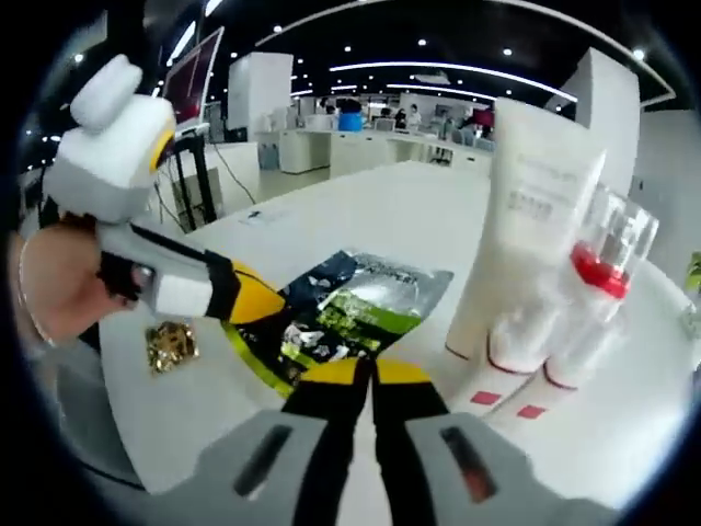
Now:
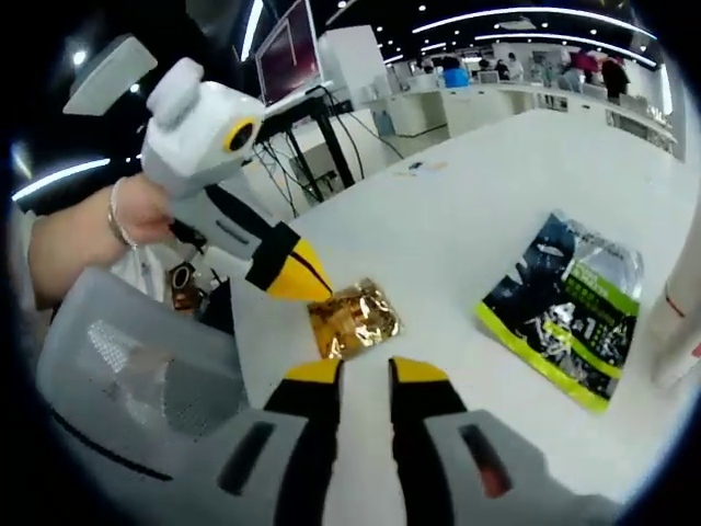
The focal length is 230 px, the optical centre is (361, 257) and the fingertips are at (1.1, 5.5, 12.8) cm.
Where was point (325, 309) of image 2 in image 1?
[156, 334]
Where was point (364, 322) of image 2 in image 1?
[176, 347]
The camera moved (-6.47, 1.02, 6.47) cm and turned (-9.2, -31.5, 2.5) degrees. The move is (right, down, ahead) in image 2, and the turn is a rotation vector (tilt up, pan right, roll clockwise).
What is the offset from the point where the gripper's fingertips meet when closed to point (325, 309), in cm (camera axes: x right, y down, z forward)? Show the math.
Same point in image 1: (156, 334)
Lens distortion: too large to triangulate
Depth: about 18.3 cm
Right of the camera = (x - centre x) * depth / focal length = (325 - 361) * 18.3 / 230 = -2.9 cm
Down from the camera = (y - centre y) * depth / focal length = (309 - 257) * 18.3 / 230 = 4.1 cm
From the fingertips = (right, down, depth) - fingertips = (-2.9, 4.1, 18.3) - (1.1, 5.5, 12.8) = (-4.0, -1.4, 5.5) cm
Between the fingers? no
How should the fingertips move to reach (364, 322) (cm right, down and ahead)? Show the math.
Same point in image 1: (176, 347)
Lens distortion: too large to triangulate
Depth: about 16.2 cm
Right of the camera = (x - centre x) * depth / focal length = (364 - 361) * 16.2 / 230 = 0.2 cm
Down from the camera = (y - centre y) * depth / focal length = (322 - 257) * 16.2 / 230 = 4.6 cm
From the fingertips = (right, down, depth) - fingertips = (0.2, 4.6, 16.2) - (1.1, 5.5, 12.8) = (-0.9, -0.9, 3.4) cm
Between the fingers? no
